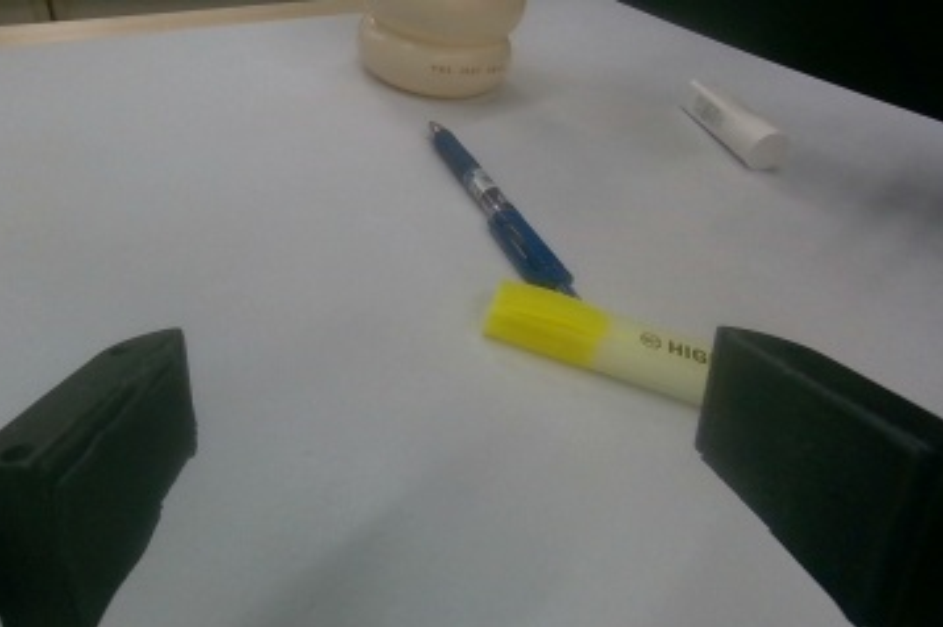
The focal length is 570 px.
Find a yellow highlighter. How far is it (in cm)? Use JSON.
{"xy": [538, 320], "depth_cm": 20.2}
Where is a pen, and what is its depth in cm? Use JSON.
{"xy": [538, 267], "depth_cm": 23.5}
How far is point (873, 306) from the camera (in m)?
0.258
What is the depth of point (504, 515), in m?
0.161
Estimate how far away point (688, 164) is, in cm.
34.1
